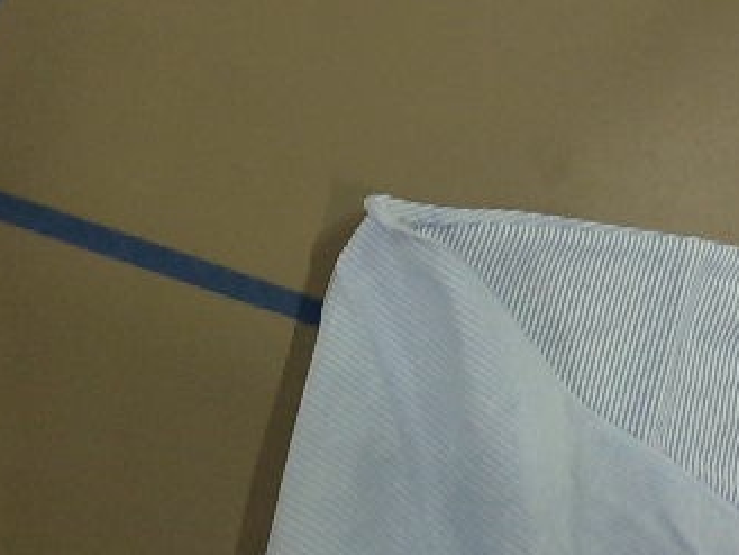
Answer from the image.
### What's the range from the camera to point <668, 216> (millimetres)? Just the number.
422

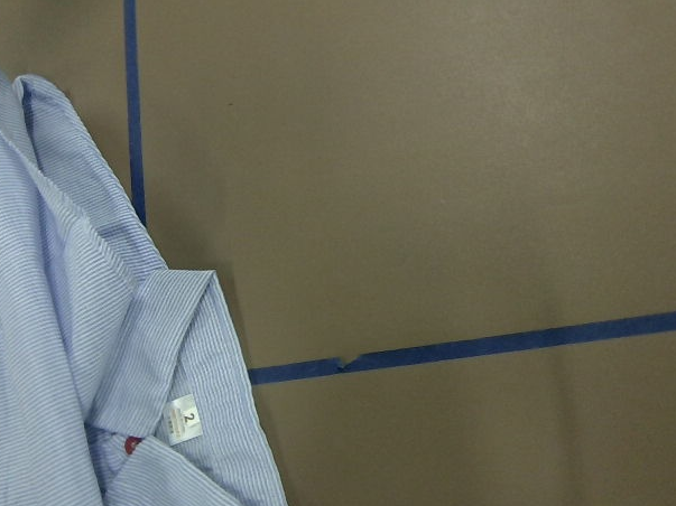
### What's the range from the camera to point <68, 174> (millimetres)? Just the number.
365

